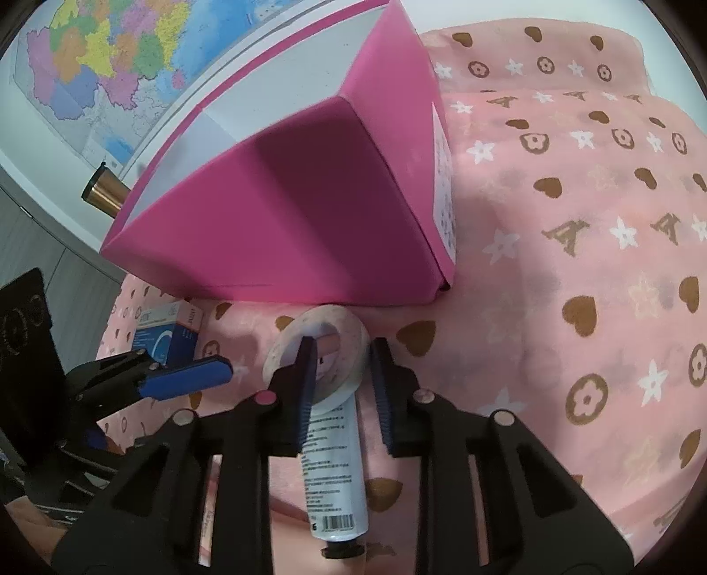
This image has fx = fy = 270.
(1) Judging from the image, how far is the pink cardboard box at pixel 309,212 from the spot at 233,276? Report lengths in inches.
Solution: around 3.3 in
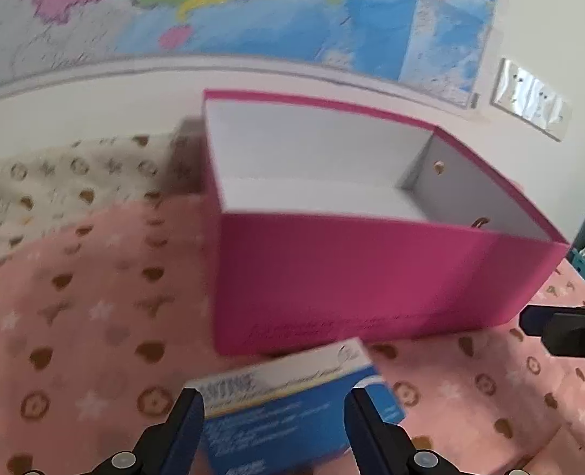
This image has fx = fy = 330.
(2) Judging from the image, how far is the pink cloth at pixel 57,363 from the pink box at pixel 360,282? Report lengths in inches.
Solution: around 7.7 in
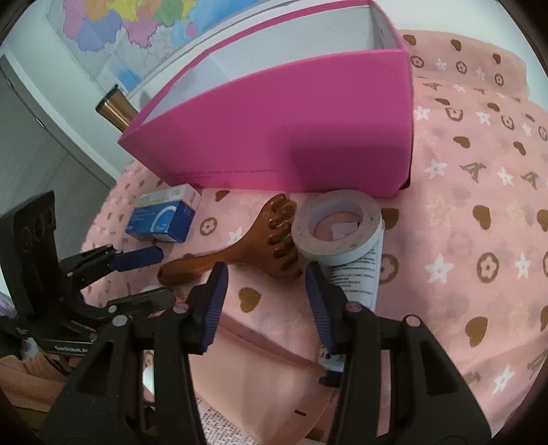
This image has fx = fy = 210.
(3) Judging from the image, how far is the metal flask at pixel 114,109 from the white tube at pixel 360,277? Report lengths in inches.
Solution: around 22.9 in
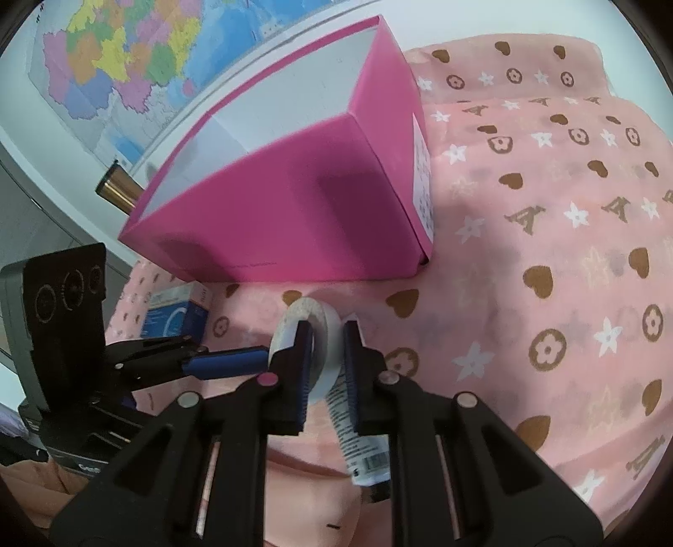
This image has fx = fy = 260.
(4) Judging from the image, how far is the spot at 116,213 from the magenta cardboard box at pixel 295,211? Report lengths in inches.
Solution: around 45.4 in
